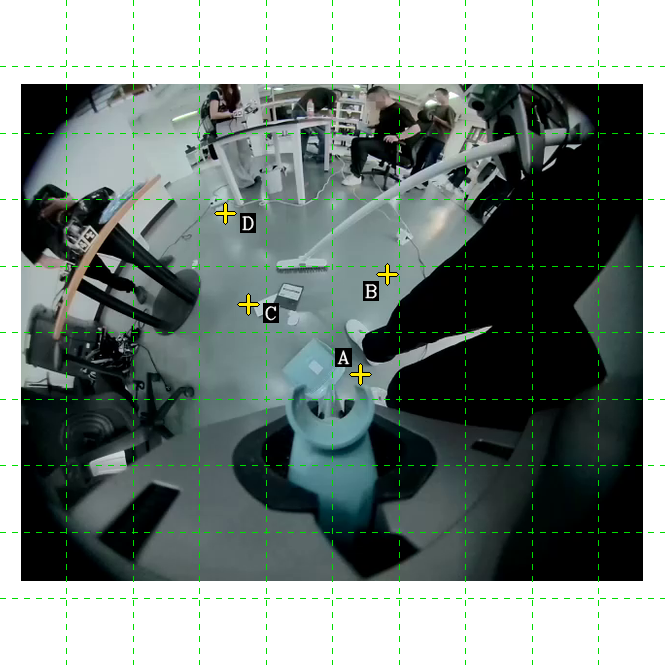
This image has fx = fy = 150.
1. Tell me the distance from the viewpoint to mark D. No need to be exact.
113 centimeters
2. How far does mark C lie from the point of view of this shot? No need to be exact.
87 centimeters
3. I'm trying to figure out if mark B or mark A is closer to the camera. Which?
Mark A
